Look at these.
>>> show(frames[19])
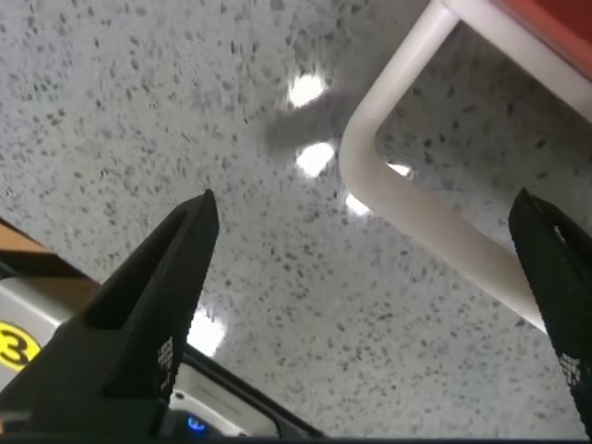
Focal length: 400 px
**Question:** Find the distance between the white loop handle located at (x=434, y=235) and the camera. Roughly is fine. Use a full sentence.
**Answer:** From where the picture was taken, the white loop handle located at (x=434, y=235) is about 142 mm away.

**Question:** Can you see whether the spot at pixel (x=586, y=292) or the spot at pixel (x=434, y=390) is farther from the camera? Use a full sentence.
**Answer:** Between the spot at pixel (x=586, y=292) and the spot at pixel (x=434, y=390), the more distant from the lens is the spot at pixel (x=434, y=390).

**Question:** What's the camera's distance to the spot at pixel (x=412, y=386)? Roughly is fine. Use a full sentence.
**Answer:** The distance between the lens and the spot at pixel (x=412, y=386) is 194 mm.

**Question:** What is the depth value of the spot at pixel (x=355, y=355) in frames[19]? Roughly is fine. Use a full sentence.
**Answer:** Looking through the camera, the spot at pixel (x=355, y=355) in frames[19] is about 194 mm away.

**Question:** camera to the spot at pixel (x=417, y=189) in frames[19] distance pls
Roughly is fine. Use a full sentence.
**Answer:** Along the camera's viewing axis, the spot at pixel (x=417, y=189) in frames[19] is 141 mm out.

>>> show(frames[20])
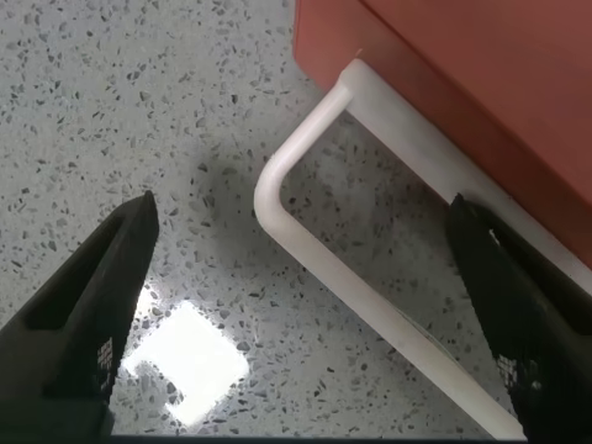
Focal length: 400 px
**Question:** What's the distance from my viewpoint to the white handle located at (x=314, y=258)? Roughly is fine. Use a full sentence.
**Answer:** In this image, the depth of the white handle located at (x=314, y=258) is roughly 126 mm.

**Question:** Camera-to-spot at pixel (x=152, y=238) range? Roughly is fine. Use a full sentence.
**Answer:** The image puts the spot at pixel (x=152, y=238) at a depth of 122 mm.

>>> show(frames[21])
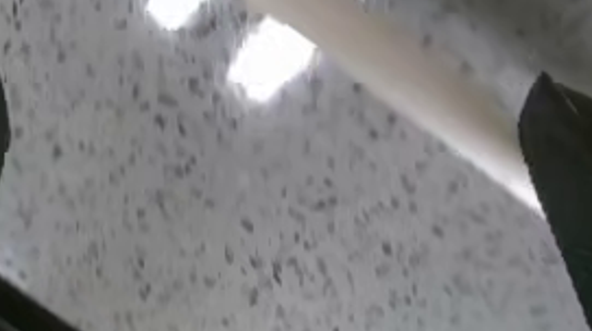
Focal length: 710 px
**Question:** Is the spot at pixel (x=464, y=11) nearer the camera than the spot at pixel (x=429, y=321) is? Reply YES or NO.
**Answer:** YES

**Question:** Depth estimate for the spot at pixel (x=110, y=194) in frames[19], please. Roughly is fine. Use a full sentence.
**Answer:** The spot at pixel (x=110, y=194) in frames[19] is at a depth of 187 mm.

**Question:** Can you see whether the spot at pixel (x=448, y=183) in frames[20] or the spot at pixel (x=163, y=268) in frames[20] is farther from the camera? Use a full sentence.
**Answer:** When the spot at pixel (x=448, y=183) in frames[20] and the spot at pixel (x=163, y=268) in frames[20] are compared by camera distance, the farther is the spot at pixel (x=163, y=268) in frames[20].

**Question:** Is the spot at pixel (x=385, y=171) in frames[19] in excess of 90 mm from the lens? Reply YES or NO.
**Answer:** YES

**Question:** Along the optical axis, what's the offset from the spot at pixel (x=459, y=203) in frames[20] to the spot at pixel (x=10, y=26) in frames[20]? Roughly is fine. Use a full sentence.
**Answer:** With the spot at pixel (x=459, y=203) in frames[20] set to zero depth, the spot at pixel (x=10, y=26) in frames[20] sits at 41 mm.

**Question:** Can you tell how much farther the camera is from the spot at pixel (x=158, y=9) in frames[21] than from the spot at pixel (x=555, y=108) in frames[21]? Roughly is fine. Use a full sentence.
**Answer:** The difference in camera distance, the spot at pixel (x=158, y=9) in frames[21] minus the spot at pixel (x=555, y=108) in frames[21], is 50 mm.

